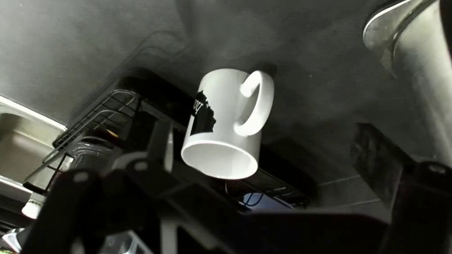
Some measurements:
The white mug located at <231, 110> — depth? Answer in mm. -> 362 mm
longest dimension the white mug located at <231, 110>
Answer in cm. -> 13.3 cm
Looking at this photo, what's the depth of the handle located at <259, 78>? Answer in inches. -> 14.0 in
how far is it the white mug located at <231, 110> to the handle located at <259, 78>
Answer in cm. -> 4.6 cm
